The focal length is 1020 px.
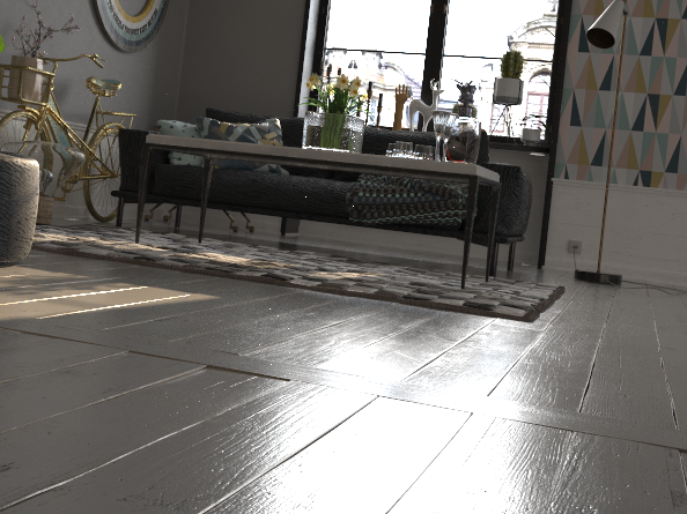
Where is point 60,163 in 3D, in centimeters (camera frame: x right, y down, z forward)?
(-142, -47, 502)

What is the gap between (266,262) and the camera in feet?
13.6

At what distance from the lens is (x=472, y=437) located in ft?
5.08

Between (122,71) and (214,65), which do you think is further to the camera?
(214,65)

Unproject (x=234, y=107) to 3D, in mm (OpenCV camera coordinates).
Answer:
(-800, -1093, 7416)

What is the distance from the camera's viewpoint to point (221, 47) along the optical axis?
743 cm

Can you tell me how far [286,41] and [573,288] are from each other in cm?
311

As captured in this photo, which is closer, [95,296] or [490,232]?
[95,296]

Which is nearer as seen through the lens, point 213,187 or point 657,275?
point 213,187

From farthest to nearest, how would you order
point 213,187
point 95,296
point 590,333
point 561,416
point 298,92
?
point 298,92 > point 213,187 > point 590,333 > point 95,296 > point 561,416

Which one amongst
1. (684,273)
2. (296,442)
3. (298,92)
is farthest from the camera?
(298,92)

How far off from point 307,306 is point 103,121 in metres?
3.53

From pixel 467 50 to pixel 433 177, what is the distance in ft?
112

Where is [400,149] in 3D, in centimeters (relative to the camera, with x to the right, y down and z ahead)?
(25, -47, 445)

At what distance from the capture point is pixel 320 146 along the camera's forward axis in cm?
446

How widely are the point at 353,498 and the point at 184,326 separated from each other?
1201 mm

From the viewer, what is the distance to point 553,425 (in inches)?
67.2

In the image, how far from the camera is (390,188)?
213 inches

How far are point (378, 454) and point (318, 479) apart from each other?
173mm

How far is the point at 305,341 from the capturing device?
7.55ft

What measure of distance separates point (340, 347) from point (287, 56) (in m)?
5.29

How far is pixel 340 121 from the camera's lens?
443 cm

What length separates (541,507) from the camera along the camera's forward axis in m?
1.23
